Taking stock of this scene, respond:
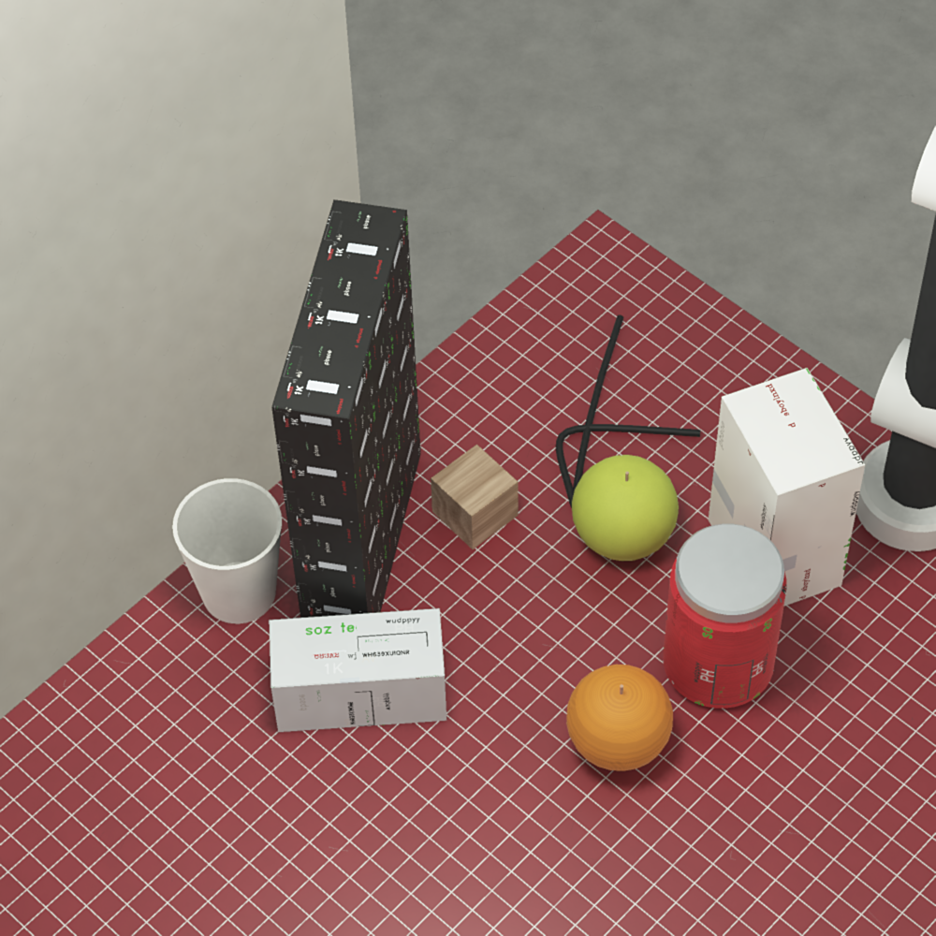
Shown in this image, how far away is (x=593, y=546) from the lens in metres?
1.964

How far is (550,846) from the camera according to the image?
185.7 cm

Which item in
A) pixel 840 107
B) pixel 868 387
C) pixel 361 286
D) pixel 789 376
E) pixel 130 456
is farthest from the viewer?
pixel 840 107

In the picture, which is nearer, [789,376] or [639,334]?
[789,376]

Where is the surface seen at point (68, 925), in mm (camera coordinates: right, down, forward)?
(-287, 329, 1828)

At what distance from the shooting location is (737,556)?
1835 mm

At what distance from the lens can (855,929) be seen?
1.816m

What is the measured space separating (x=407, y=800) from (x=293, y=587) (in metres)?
0.208

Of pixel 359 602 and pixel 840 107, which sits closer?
pixel 359 602

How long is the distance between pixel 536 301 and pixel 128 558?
25.63 inches

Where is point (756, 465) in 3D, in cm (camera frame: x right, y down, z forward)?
(21.1, -0.2, 185.4)

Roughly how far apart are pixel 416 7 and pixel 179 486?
4.187ft

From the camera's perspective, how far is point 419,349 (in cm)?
329.9

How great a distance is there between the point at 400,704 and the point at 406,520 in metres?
0.186

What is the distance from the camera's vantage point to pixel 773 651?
188.7 cm

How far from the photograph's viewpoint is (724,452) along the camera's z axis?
191.7 cm

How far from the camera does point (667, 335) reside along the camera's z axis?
6.964ft

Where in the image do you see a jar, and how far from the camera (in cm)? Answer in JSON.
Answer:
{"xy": [723, 616], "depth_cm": 181.2}
